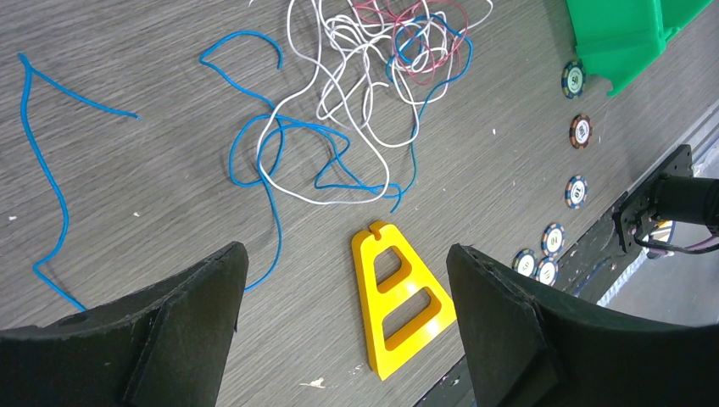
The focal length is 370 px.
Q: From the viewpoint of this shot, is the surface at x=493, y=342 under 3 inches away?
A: No
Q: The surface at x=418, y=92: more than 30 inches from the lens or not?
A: No
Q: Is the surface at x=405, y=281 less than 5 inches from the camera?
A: No
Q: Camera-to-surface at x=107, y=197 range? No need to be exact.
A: The depth is 8 inches.
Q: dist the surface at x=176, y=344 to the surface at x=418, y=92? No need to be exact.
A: About 11 inches, straight-line.
